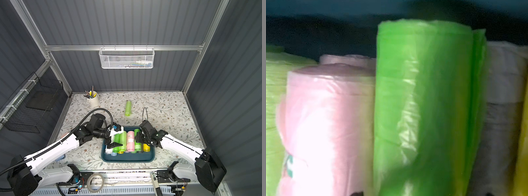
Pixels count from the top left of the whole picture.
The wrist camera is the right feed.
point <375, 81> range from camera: 9.9 cm
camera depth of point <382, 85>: 8.9 cm
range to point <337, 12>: 14.4 cm
